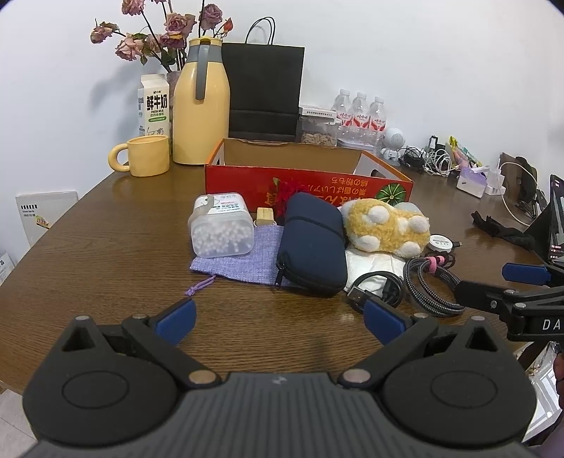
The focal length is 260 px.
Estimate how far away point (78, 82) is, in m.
0.598
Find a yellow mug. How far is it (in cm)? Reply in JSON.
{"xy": [147, 153], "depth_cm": 47.7}
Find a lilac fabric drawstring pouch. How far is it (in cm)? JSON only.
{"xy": [255, 266], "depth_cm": 26.6}
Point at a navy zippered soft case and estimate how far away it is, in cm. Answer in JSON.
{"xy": [310, 258], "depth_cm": 23.4}
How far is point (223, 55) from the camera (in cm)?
58.7
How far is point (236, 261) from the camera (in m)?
0.271
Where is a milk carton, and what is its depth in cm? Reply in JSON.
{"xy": [153, 97], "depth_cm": 55.2}
